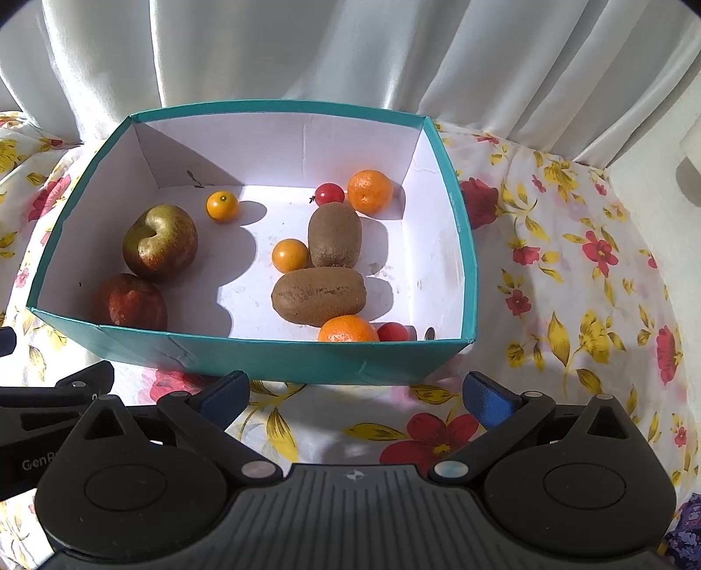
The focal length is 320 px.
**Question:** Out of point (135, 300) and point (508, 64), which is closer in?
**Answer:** Point (135, 300)

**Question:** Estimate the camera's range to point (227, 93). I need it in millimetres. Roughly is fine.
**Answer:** 344 mm

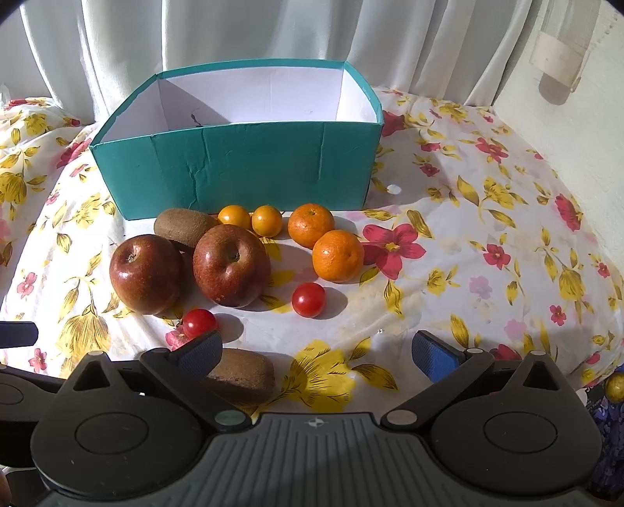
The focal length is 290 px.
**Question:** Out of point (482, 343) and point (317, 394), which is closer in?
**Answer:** Point (317, 394)

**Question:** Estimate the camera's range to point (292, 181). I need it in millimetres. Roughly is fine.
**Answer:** 277 mm

